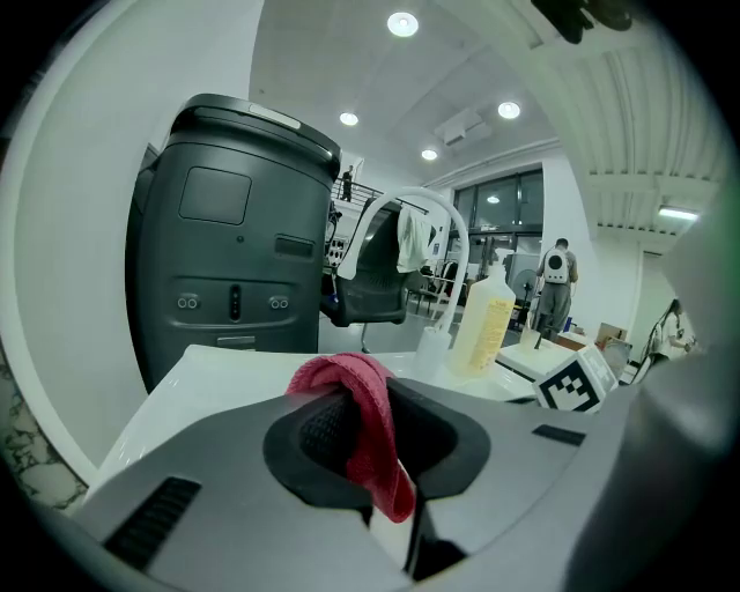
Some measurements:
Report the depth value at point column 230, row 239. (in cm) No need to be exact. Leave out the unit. 34
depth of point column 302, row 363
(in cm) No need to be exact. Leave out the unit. 29
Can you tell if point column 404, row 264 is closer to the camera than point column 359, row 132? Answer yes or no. Yes
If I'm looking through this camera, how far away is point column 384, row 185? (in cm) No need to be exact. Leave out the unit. 538
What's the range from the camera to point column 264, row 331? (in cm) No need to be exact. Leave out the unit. 44
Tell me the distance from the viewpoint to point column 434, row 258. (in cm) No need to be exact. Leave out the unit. 642
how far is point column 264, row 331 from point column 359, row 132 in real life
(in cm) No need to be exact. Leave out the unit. 633
